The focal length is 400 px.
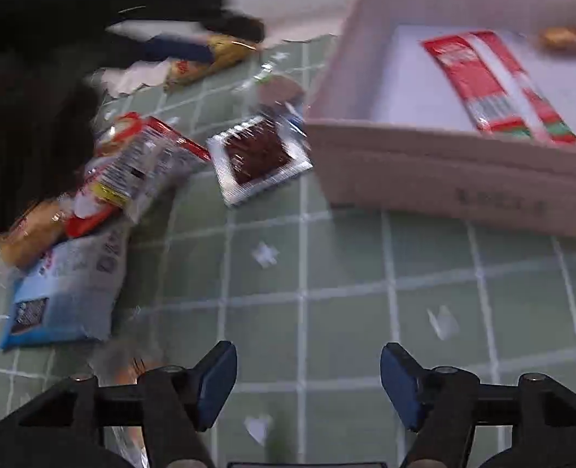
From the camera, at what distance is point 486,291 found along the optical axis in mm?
184

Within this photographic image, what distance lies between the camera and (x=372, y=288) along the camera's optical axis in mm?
205

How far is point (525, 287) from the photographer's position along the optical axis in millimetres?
177

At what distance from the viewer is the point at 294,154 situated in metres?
0.27

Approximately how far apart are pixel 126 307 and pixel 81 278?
41 millimetres

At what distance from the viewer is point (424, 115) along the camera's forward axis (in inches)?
9.89

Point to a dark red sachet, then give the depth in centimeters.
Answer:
[259,157], 27.4 centimeters

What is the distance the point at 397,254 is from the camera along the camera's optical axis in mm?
209

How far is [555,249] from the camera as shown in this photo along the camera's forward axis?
18.0 cm

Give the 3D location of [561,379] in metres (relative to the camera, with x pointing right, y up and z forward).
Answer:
(0.127, -0.066, 0.149)

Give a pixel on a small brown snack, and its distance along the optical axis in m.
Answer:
[561,37], 0.228 m

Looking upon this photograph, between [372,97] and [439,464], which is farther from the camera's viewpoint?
[372,97]

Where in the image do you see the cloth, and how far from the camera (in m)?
(357,280), 0.210 m

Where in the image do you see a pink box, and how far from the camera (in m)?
[493,181], 0.169 m

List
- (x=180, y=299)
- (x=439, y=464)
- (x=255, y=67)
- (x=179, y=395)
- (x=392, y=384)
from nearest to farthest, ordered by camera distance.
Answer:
(x=439, y=464) < (x=179, y=395) < (x=392, y=384) < (x=180, y=299) < (x=255, y=67)

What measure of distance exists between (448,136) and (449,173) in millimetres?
23

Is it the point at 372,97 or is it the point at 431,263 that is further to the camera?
the point at 372,97

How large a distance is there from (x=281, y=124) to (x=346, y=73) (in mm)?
75

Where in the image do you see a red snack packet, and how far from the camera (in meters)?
(494, 88), 0.233 meters

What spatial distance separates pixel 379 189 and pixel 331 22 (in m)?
0.21

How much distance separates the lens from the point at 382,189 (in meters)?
0.21

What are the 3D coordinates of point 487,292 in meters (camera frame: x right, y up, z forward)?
(0.099, -0.028, 0.183)
